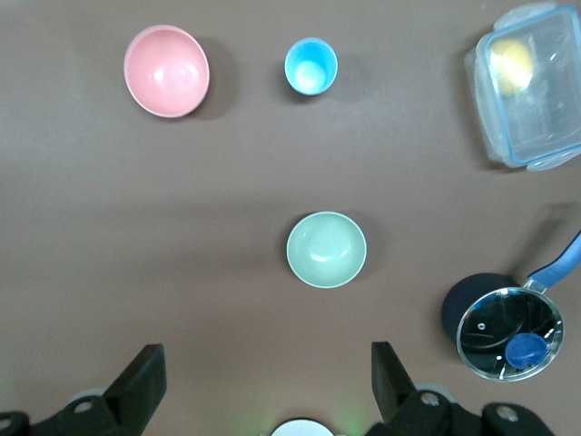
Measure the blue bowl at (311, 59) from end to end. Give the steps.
Real size ≈ 8.1 cm
Endpoints: (285, 66), (337, 66)
Apparent size = 337 − 285 = 52 px
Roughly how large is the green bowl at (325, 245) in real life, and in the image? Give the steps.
Real size ≈ 13.7 cm
Endpoints: (287, 249), (366, 249)
Apparent size = 366 − 287 = 79 px
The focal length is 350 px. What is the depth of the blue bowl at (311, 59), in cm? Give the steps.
Depth = focal length × real size / apparent size = 350 × 8.1 / 52 = 54.5 cm
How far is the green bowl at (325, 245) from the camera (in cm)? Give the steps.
Depth = focal length × real size / apparent size = 350 × 13.7 / 79 = 60.7 cm
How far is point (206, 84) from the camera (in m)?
0.567
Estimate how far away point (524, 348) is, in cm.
53.1
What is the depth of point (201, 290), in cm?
67.4
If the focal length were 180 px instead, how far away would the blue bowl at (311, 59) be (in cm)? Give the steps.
Depth = focal length × real size / apparent size = 180 × 8.1 / 52 = 28.0 cm
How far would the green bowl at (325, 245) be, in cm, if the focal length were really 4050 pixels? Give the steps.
Depth = focal length × real size / apparent size = 4050 × 13.7 / 79 = 702.3 cm
